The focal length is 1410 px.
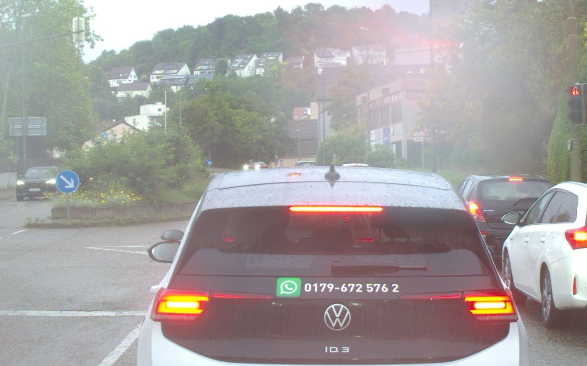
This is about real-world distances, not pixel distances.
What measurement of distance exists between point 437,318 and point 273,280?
0.69m

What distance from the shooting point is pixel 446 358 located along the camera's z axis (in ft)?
19.1

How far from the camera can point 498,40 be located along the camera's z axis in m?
57.8

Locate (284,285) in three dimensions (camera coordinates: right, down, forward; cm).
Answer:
(-4, 42, 576)

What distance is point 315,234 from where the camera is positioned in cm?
582

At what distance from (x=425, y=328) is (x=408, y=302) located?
13cm

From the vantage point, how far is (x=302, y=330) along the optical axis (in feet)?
18.9

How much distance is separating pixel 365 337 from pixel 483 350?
1.70ft

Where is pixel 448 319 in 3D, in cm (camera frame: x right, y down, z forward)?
(64, 56, 579)

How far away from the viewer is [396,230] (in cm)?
582

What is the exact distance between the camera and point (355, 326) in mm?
5735

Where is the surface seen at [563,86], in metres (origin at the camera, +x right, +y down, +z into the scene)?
(8.41, -2.98, 43.58)

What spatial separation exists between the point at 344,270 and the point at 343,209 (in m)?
0.26

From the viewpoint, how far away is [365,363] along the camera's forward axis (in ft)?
18.9

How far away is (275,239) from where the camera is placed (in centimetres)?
587

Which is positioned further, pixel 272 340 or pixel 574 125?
pixel 574 125

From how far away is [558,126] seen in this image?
138 ft

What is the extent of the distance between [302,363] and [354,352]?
0.22m

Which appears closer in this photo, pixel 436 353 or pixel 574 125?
pixel 436 353

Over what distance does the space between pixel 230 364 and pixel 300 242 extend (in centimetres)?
59
